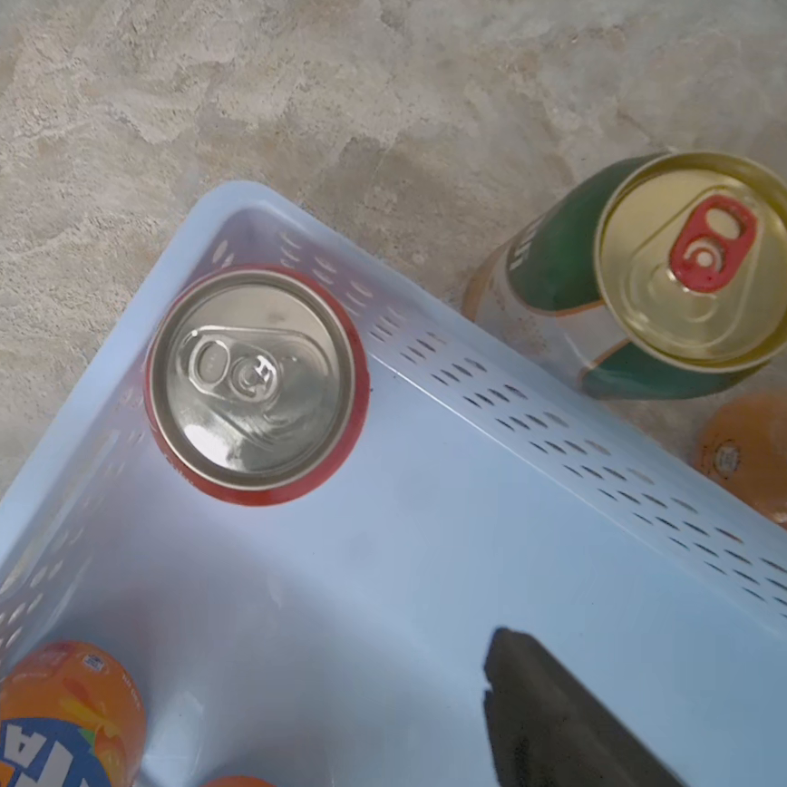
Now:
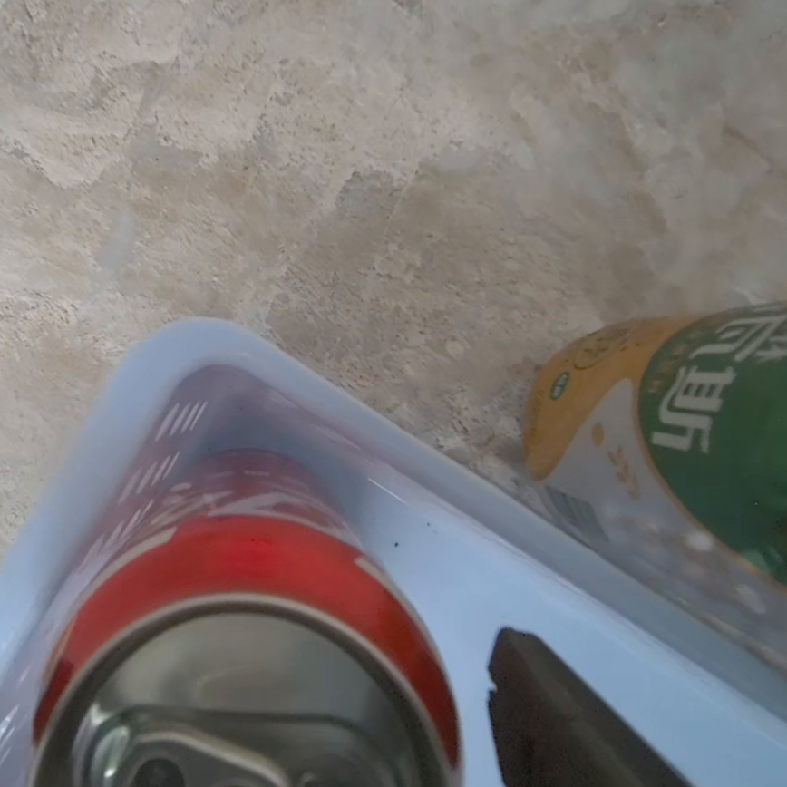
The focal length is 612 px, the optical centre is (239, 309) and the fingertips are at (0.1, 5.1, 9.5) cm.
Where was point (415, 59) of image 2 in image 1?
[398, 62]
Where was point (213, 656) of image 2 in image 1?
[242, 302]
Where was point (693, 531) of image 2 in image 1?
[521, 310]
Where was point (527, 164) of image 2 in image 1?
[474, 134]
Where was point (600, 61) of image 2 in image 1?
[529, 65]
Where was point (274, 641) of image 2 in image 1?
[271, 297]
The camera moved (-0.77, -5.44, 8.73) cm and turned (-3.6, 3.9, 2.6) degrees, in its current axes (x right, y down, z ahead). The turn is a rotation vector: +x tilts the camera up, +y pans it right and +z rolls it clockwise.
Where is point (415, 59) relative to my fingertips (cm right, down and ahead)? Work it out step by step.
In image 1: (398, 62)
Lens distortion: small
With the camera's turn undone = (398, 62) rotated by (3.6, -3.9, -2.6) degrees = (346, 14)
Parallax in x = 346 - 415 = -69 px
Pixels from centre = 346 - 239 = 107 px
Depth = (focal length * move right - pixels from centre * move ahead) / parallax = (612 * (-0.77) - 107 * 8.73) / (-69) = (-471.24 - 934.11) / (-69) = -1405.35 / (-69) = 20.4 cm
Right of the camera ≈ 5.9 cm
Down from the camera ≈ -7.8 cm
From the fingertips = (right, down, depth) - fingertips = (5.9, -7.8, 20.4) - (0.1, 5.1, 9.5) = (5.8, -12.9, 10.9) cm
Between the fingers? no
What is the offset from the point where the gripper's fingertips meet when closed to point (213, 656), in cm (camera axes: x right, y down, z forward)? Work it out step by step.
In image 1: (242, 302)
Lens distortion: small
With the camera's turn undone = (242, 302) rotated by (3.6, -3.9, -2.6) degrees = (199, 264)
Parallax in y = 264 - 656 = -392 px
Pixels from centre = 264 - 309 = -45 px
Depth = (focal length * move down - pixels from centre * move ahead) / parallax = (612 * (-5.44) - (-45) * 8.73) / (-392) = (-3329.28 - (-392.85)) / (-392) = -2936.43 / (-392) = 7.5 cm
Right of the camera ≈ -0.3 cm
Down from the camera ≈ 4.0 cm
From the fingertips = (right, down, depth) - fingertips = (-0.3, 4.0, 7.5) - (0.1, 5.1, 9.5) = (-0.4, -1.1, -2.0) cm
Between the fingers? no
